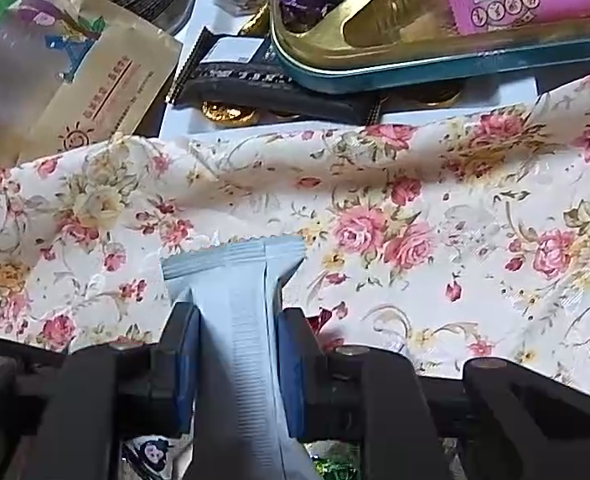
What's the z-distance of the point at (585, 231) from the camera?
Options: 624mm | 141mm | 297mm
297mm
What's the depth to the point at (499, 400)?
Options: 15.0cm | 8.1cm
8.1cm
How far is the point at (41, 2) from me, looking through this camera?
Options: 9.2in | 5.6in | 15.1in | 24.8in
15.1in
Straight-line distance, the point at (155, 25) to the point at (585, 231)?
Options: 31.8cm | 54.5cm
31.8cm
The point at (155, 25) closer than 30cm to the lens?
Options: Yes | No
No
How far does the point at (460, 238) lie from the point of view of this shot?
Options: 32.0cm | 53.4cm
32.0cm
